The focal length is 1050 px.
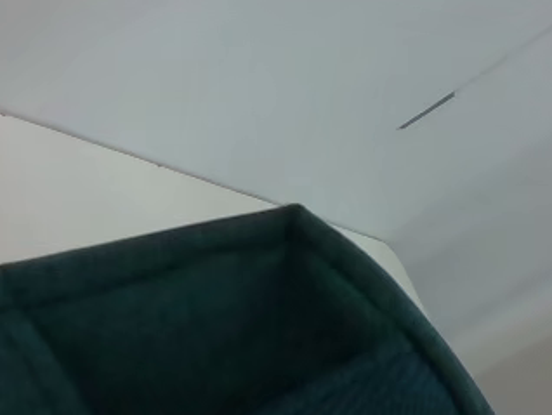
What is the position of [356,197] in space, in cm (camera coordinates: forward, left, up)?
(79.7, -6.1, 0.8)

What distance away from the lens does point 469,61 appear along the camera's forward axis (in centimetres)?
66.3

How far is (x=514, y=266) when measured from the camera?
3.913 feet

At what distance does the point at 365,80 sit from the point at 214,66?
119 millimetres

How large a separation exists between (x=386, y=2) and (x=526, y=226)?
558 mm

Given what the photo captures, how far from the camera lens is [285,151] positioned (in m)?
0.672

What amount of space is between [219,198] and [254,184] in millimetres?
36

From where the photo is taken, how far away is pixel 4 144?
0.502 m

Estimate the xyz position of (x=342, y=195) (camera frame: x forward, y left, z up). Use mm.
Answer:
(782, -49, 9)

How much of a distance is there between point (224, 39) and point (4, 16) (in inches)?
4.74

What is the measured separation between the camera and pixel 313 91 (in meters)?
0.613

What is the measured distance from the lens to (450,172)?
32.74 inches

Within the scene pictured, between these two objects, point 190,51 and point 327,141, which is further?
point 327,141

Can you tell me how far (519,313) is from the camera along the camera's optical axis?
1.444 meters

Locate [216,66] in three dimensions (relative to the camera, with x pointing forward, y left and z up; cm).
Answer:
(54.6, 3.1, 7.2)

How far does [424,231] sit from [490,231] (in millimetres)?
112

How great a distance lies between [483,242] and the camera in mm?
1053

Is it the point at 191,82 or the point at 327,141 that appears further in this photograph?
the point at 327,141

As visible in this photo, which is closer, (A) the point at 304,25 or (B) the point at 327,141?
(A) the point at 304,25

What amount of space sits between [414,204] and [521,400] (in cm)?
99.1

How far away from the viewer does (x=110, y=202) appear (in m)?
0.558
